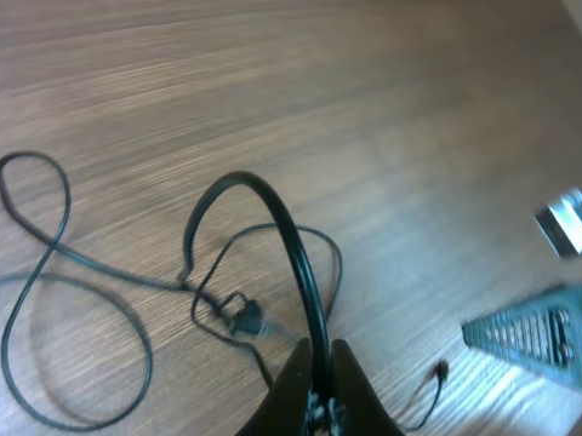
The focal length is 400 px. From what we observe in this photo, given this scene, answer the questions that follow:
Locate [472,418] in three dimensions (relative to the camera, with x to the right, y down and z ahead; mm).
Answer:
(194, 215, 401)

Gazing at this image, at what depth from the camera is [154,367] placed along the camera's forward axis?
1.068 ft

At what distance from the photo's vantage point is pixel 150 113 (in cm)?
38.3

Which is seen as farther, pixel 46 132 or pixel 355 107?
pixel 355 107

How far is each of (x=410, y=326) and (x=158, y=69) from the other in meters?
0.366

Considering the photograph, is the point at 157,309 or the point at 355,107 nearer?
the point at 157,309

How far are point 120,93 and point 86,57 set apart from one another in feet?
0.146

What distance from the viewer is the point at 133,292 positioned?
33.6 cm

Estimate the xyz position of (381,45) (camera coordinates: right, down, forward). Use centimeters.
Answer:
(11.9, -22.7, 50.6)

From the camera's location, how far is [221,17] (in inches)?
17.25

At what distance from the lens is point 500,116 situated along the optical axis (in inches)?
21.57

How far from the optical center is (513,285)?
46.9 cm

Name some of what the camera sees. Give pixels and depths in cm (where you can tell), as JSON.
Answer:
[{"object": "plug", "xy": [246, 321], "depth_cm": 35.6}, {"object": "black cable", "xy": [290, 242]}]

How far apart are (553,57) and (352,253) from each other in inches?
21.67

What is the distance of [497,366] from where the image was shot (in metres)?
0.429

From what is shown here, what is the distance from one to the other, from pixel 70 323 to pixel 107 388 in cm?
5.7

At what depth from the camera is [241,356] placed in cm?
34.8

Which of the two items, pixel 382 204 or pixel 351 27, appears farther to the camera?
pixel 351 27
